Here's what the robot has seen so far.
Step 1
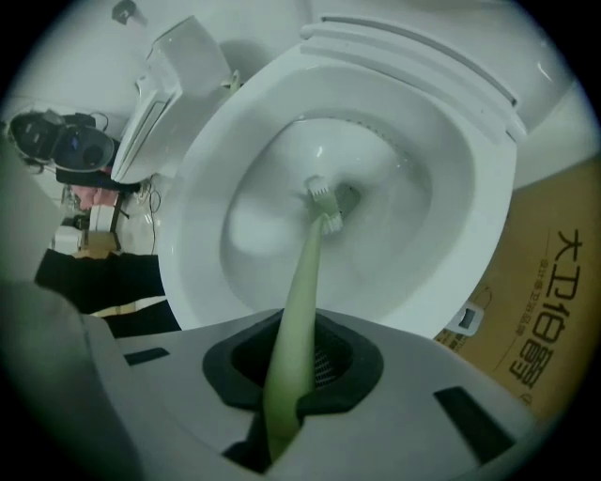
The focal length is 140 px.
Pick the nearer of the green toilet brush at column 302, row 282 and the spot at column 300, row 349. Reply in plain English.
It looks like the spot at column 300, row 349 is nearer.

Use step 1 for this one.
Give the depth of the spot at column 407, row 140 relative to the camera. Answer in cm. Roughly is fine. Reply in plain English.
It's 14cm away.

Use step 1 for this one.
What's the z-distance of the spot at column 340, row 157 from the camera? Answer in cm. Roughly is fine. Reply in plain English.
About 25cm.

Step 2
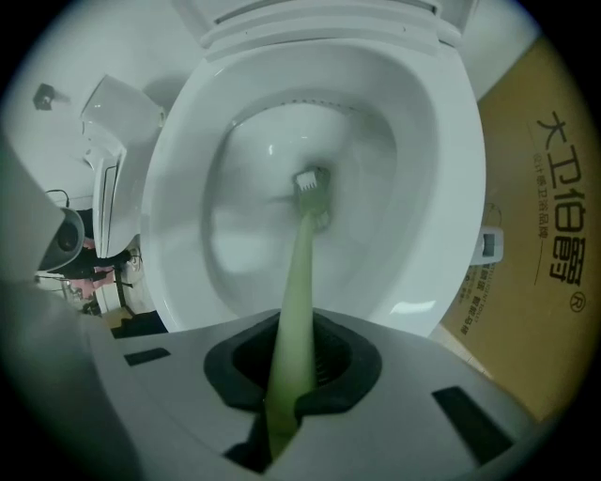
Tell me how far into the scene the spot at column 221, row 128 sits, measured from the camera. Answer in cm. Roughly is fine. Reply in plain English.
Approximately 15cm.

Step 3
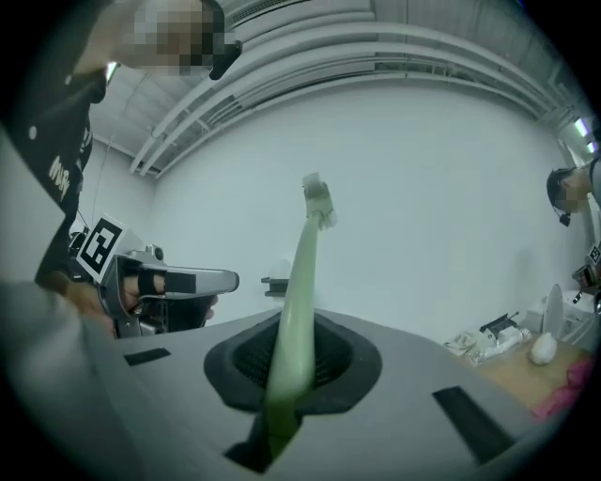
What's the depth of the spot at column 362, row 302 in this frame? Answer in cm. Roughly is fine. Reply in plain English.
Somewhere near 63cm.

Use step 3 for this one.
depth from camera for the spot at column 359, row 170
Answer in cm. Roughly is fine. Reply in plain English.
74cm.

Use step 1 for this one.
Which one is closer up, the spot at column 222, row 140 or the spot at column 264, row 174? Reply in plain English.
The nearer one is the spot at column 222, row 140.

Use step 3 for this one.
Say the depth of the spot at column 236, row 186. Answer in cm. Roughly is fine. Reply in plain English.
101cm, roughly.

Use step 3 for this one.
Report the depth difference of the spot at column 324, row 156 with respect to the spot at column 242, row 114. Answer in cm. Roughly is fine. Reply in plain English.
Something like -20cm.

